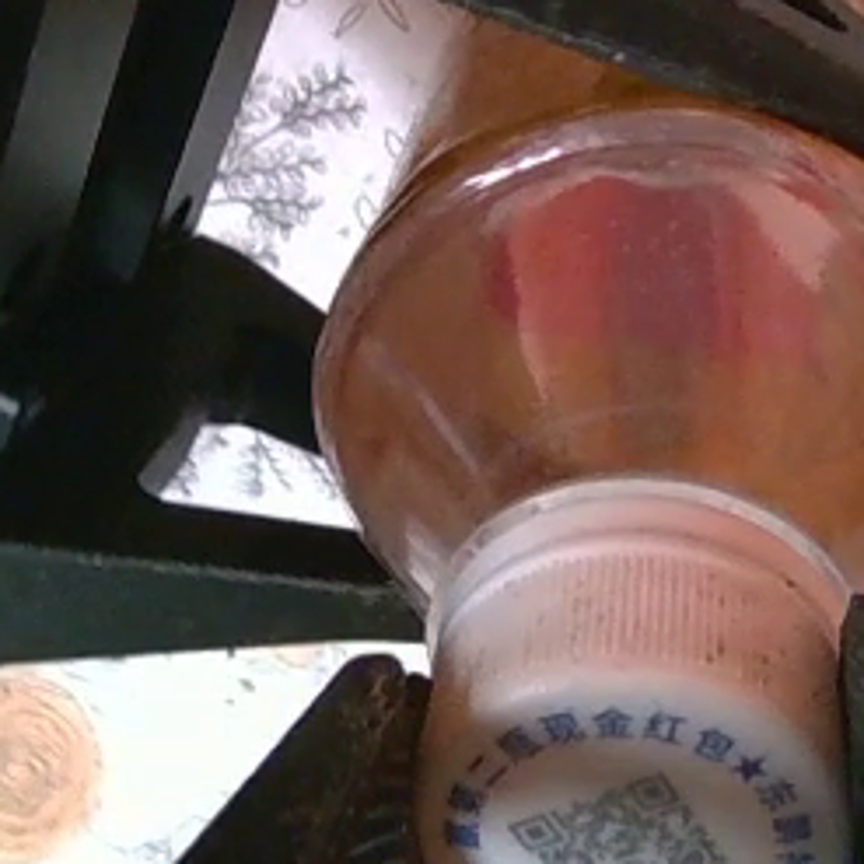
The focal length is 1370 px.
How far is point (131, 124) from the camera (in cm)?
15.9
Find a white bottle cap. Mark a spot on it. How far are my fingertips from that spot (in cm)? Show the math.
Where the fingertips would meet: pixel (624, 699), depth ≈ 9.6 cm
White bottle cap: pixel (634, 771), depth ≈ 8.1 cm
Ahead = object depth - fingertip depth = 8.1 - 9.6 = -1.5 cm
Right of the fingertips ≈ 0.0 cm
Down from the fingertips ≈ -0.1 cm
Total distance = √(ahead² + right² + down²) = √((-1.5)² + 0.0² + (-0.1)²) = 1.5 cm
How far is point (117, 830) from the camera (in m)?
0.274
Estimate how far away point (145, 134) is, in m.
0.160
